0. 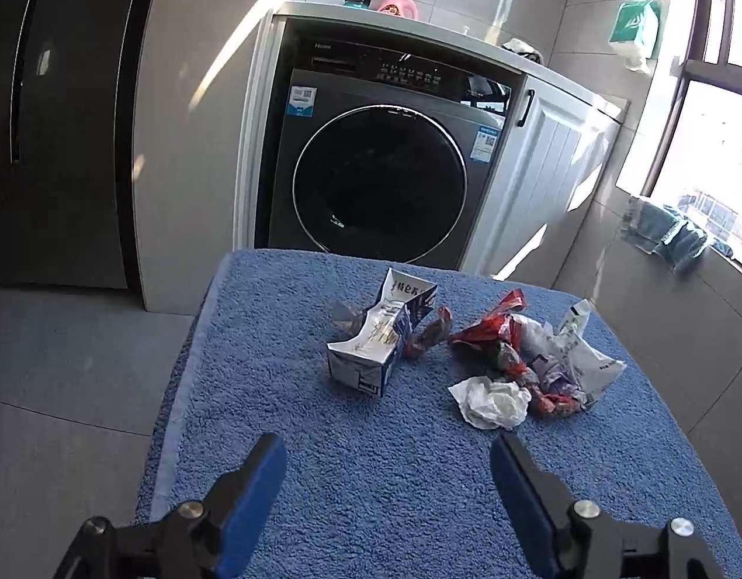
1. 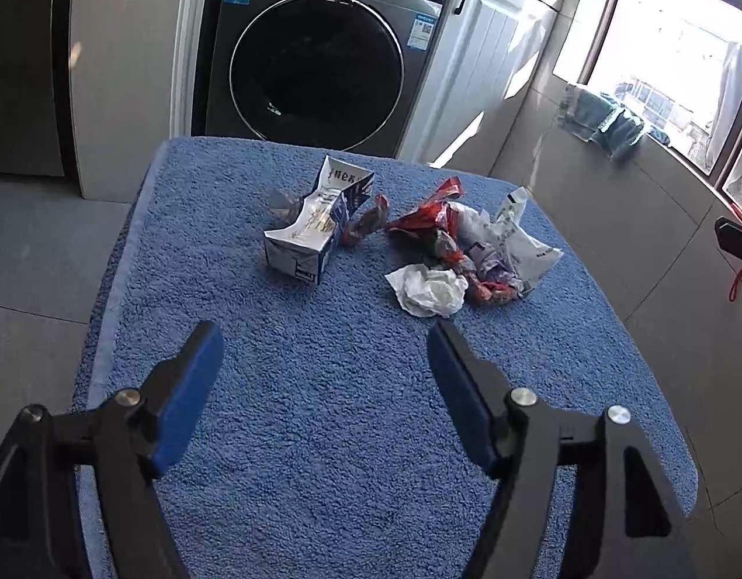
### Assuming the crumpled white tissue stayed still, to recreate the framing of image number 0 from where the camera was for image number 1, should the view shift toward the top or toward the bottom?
toward the top

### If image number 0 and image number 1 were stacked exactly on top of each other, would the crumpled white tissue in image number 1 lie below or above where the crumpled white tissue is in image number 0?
above

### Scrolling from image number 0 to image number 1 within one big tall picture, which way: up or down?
down

